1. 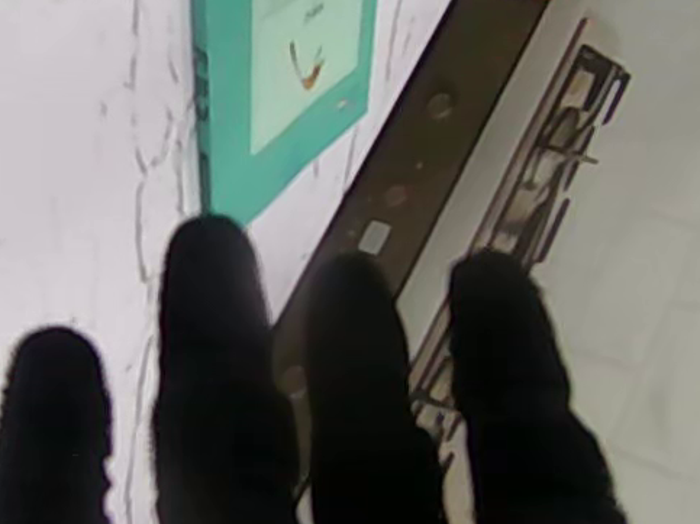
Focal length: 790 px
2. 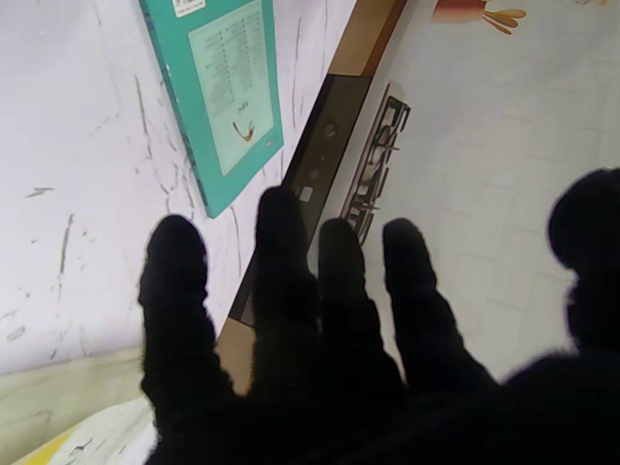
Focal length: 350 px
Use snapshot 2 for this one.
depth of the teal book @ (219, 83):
12.7 inches
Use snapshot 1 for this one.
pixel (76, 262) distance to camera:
11.4 inches
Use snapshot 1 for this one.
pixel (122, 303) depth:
13.1 inches
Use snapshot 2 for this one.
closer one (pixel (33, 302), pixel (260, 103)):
Pixel (33, 302)
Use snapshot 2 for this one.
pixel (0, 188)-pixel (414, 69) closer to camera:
Pixel (0, 188)
